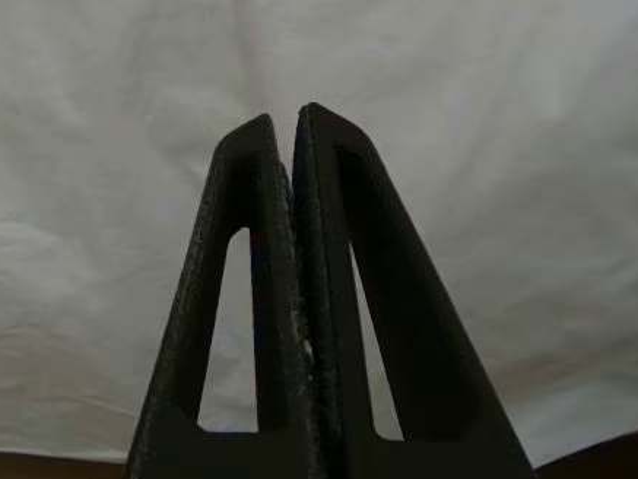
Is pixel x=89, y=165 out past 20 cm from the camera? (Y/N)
Y
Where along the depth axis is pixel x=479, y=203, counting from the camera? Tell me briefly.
About 50.8 cm from the camera.
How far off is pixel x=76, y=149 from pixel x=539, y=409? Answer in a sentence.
I'd say 32.8 cm.
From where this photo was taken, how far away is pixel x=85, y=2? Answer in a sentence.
Its depth is about 49.7 cm.
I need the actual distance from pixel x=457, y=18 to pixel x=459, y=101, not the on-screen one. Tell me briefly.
approx 4.2 cm
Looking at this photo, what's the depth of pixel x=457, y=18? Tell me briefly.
Estimated at 49.3 cm.
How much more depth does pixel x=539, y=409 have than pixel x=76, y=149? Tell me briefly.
Close to 10.8 cm.
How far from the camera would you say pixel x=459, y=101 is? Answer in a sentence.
I'd say 49.8 cm.
